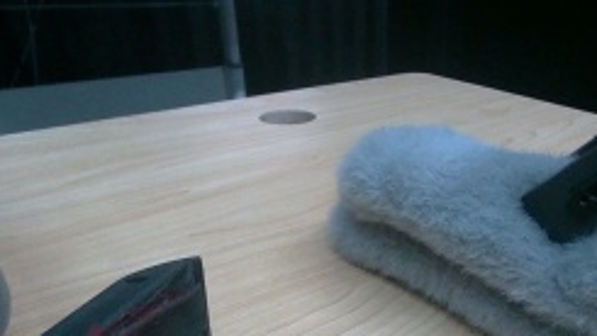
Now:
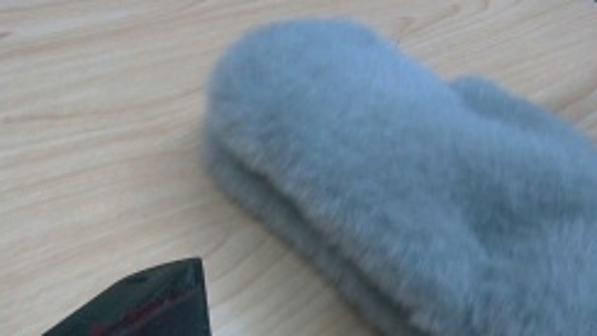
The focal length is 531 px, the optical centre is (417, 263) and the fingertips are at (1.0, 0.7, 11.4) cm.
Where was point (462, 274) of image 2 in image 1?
[548, 254]
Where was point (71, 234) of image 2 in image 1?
[242, 293]
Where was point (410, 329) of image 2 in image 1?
[510, 311]
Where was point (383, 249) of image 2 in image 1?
[484, 238]
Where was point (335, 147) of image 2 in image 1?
[437, 179]
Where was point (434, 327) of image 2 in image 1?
[529, 294]
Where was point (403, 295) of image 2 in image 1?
[501, 273]
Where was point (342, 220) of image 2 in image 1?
[448, 226]
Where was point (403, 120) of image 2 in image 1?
[485, 156]
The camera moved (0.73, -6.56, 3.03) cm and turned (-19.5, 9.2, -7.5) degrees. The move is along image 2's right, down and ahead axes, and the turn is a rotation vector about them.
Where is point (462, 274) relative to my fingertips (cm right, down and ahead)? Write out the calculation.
Same point in image 1: (548, 254)
Lens distortion: small
With the camera's turn undone = (548, 254) rotated by (19.5, -9.2, 7.5) degrees = (477, 81)
Disparity in y = 81 - 274 = -193 px
Pixels from centre = 81 - 263 = -182 px
Depth = (focal length × move down - pixels from centre × move ahead) / disparity = (531 × (-6.56) - (-182) × 3.03) / (-193) = (-3483.36 - (-551.46)) / (-193) = -2931.9 / (-193) = 15.2 cm
Right of the camera = (x - centre x) × depth / focal length = (462 - 417) × 15.2 / 531 = 1.3 cm
Down from the camera = (y - centre y) × depth / focal length = (274 - 263) × 15.2 / 531 = 0.3 cm
Offset = (right, down, depth) - fingertips = (1.3, 0.3, 15.2) - (1.0, 0.7, 11.4) = (0.3, -0.4, 3.8) cm
Between the fingers? no
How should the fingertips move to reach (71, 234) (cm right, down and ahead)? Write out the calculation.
Same point in image 1: (242, 293)
Lens distortion: small
With the camera's turn undone = (242, 293) rotated by (19.5, -9.2, 7.5) degrees = (139, 71)
Disparity in y = 71 - 234 = -163 px
Pixels from centre = 71 - 263 = -192 px
Depth = (focal length × move down - pixels from centre × move ahead) / disparity = (531 × (-6.56) - (-192) × 3.03) / (-163) = (-3483.36 - (-581.76)) / (-163) = -2901.6 / (-163) = 17.8 cm
Right of the camera = (x - centre x) × depth / focal length = (71 - 417) × 17.8 / 531 = -11.6 cm
Down from the camera = (y - centre y) × depth / focal length = (234 - 263) × 17.8 / 531 = -1.0 cm
Offset = (right, down, depth) - fingertips = (-11.6, -1.0, 17.8) - (1.0, 0.7, 11.4) = (-12.6, -1.7, 6.4) cm
Between the fingers? no
